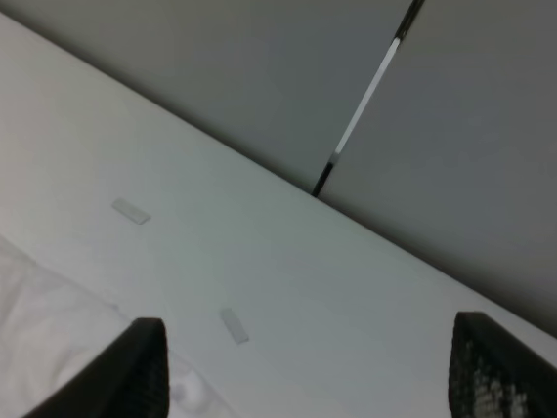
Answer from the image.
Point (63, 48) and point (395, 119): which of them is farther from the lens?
Between point (63, 48) and point (395, 119), the greater distance from the camera belongs to point (63, 48).
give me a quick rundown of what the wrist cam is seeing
The view is a tilted, pale flat surface with two small grey strips on it and some crumpled white material at the lower left. Behind it is a plain grey panel area split by a thin black and white line. Two dark, blurry gripper fingers poke in at the bottom edge.
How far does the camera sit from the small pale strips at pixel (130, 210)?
The small pale strips at pixel (130, 210) is at a depth of 51.0 centimetres.
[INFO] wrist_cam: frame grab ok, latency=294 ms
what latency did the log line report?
294 ms
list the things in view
A pale flat surface, two small grey strips, crumpled white material, grey panels with a black and white line between them, and two dark gripper fingers.
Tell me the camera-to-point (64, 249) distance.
The range from the camera to point (64, 249) is 47.0 centimetres.
